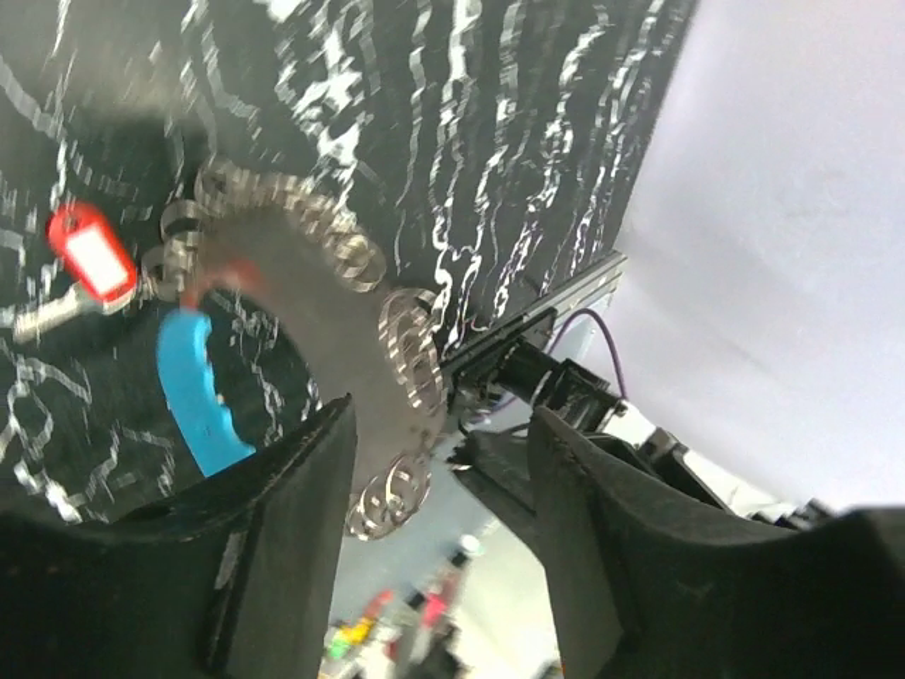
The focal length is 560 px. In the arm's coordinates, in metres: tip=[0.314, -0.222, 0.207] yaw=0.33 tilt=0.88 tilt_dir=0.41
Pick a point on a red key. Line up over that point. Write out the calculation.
Red key: pixel (82, 239)
Where the gripper would land: (104, 184)
Offset right in the picture: about -0.018 m
Offset up in the picture: about -0.016 m
Picture right, in the arm's axes = (cos(yaw), sin(yaw)) = (cos(0.33), sin(0.33)) = (0.946, 0.324)
Picture up, in the arm's axes = (-sin(yaw), cos(yaw)) = (-0.324, 0.946)
Move = offset right * picture right + offset up * picture up = -0.018 * (0.946, 0.324) + (-0.016) * (-0.324, 0.946) = (-0.012, -0.021) m
Goal = tip + move = (0.314, -0.222) + (-0.012, -0.021) = (0.302, -0.243) m
Distance to move = sqrt((-0.012)^2 + (-0.021)^2) = 0.024 m
Lined up to begin with (within 0.02 m)? 0.024 >= 0.02, so no
